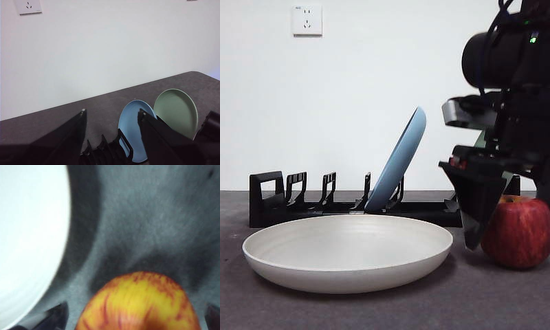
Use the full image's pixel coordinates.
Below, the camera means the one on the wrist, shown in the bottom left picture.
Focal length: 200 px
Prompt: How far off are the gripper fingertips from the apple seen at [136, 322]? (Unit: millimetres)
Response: 46 mm

